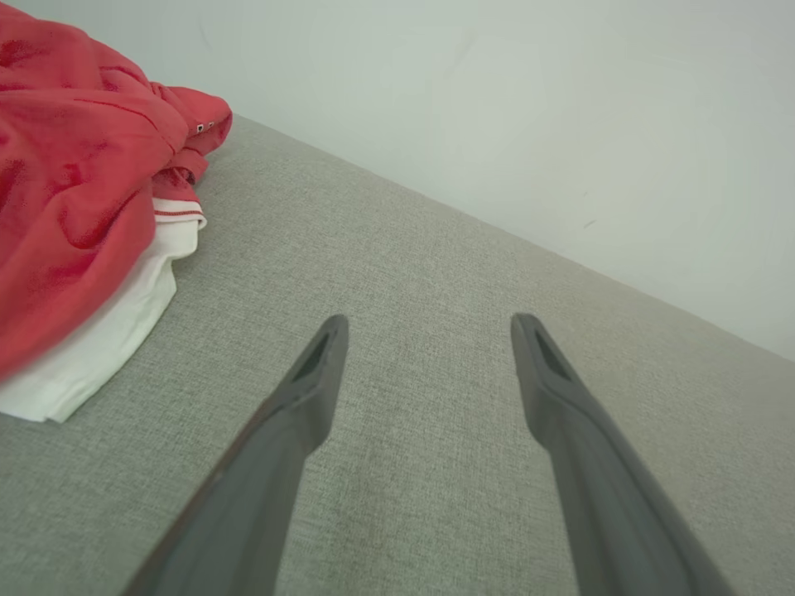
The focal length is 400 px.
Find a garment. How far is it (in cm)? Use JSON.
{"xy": [58, 382], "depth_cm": 16.0}
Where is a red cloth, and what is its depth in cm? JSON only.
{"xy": [44, 139], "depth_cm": 16.9}
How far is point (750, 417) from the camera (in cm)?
34.8
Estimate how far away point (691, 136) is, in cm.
52.1
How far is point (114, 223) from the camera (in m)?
0.175
